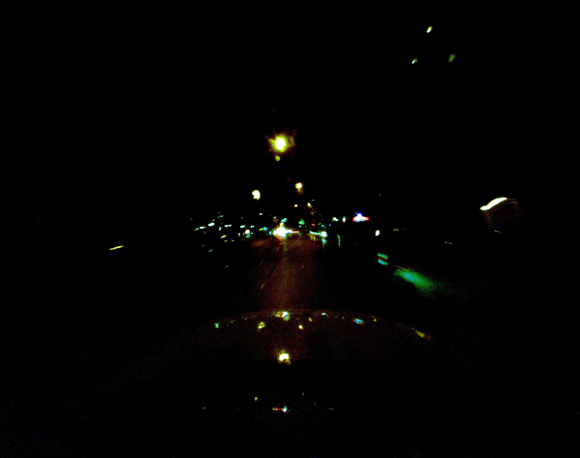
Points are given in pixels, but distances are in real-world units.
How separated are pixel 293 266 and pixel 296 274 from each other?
63.3 inches

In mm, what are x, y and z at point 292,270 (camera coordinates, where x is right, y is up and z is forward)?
(-48, -1541, 7841)

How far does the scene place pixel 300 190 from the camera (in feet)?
134

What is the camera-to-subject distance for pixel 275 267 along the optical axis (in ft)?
27.8

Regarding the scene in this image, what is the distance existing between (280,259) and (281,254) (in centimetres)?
232

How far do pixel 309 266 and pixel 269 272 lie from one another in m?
1.80

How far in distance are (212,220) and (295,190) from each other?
27362mm

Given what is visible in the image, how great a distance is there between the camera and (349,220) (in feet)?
109

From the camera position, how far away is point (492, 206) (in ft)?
45.0

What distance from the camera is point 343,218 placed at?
40.2 m

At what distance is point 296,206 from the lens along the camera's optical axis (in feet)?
180

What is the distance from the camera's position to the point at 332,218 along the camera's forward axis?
42.2m

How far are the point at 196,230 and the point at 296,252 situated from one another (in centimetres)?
2333

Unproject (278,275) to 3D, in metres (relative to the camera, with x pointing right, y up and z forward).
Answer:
(-0.52, -1.58, 7.27)

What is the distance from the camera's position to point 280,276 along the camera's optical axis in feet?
23.0

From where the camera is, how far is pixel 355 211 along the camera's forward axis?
108ft

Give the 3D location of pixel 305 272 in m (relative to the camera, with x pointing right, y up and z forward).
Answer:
(0.40, -1.51, 7.39)

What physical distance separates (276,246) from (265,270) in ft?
37.4
